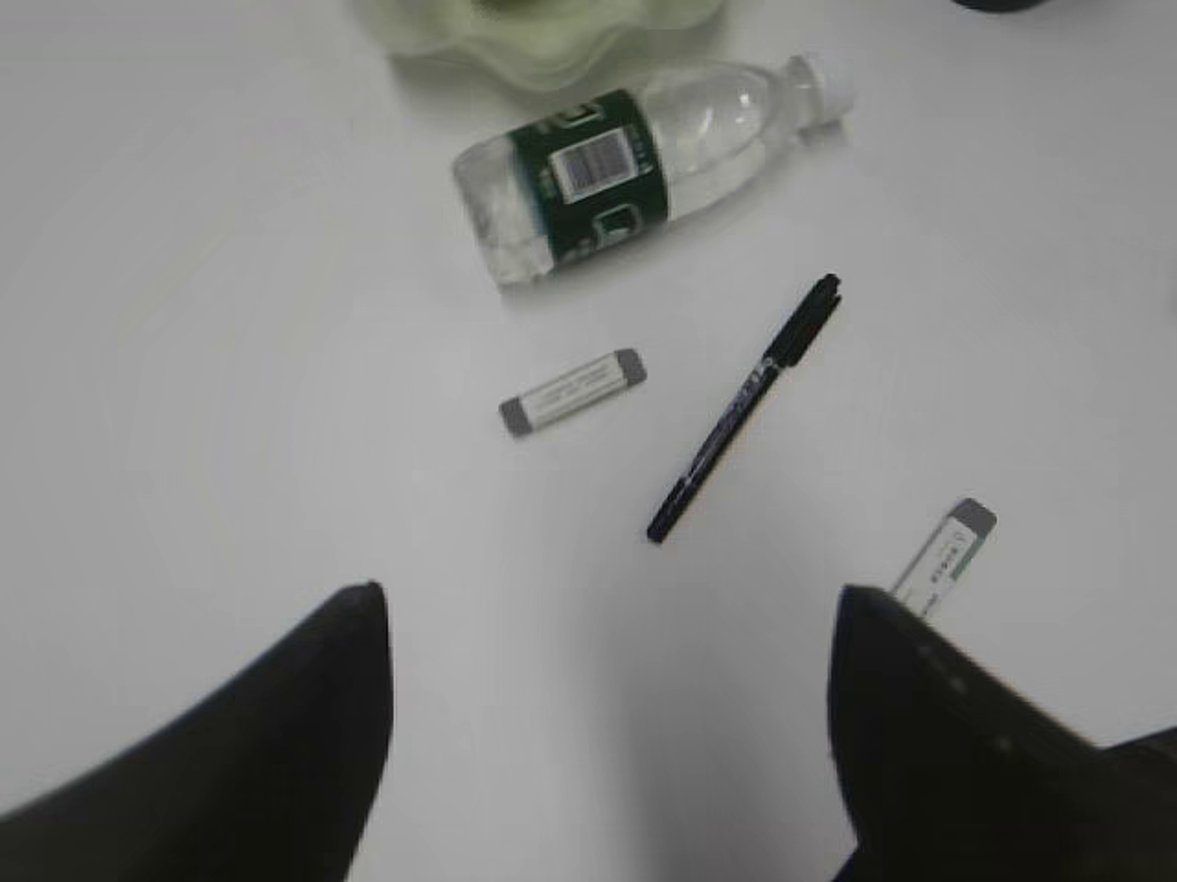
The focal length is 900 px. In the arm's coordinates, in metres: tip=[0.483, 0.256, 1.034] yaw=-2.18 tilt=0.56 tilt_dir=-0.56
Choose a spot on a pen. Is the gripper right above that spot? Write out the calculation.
Pen: pixel (819, 304)
Going straight down, the gripper lands at: (616, 611)
Offset right in the picture ≈ 0.088 m
Offset up in the picture ≈ 0.132 m
Picture right, in the arm's axes = (cos(yaw), sin(yaw)) = (cos(-2.18), sin(-2.18)) = (-0.572, -0.820)
Picture up, in the arm's axes = (-sin(yaw), cos(yaw)) = (0.820, -0.572)
Move = offset right × picture right + offset up × picture up = 0.088 × (-0.572, -0.820) + 0.132 × (0.820, -0.572) = (0.058, -0.148) m
New position = tip + move = (0.483, 0.256) + (0.058, -0.148) = (0.541, 0.108) m
Distance to move = √(0.058² + (-0.148)²) = 0.159 m
Lined up (within 0.02 m)? 0.159 ≥ 0.02, so no
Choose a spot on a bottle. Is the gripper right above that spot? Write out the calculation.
Bottle: pixel (578, 182)
Going straight down, the gripper lands at: (616, 611)
Offset right in the picture ≈ -0.015 m
Offset up in the picture ≈ 0.169 m
Picture right, in the arm's axes = (cos(yaw), sin(yaw)) = (cos(-2.18), sin(-2.18)) = (-0.572, -0.820)
Picture up, in the arm's axes = (-sin(yaw), cos(yaw)) = (0.820, -0.572)
Move = offset right × picture right + offset up × picture up = -0.015 × (-0.572, -0.820) + 0.169 × (0.820, -0.572) = (0.147, -0.084) m
New position = tip + move = (0.483, 0.256) + (0.147, -0.084) = (0.630, 0.172) m
Distance to move = √(0.147² + (-0.084)²) = 0.169 m
Lined up (within 0.02 m)? 0.169 ≥ 0.02, so no
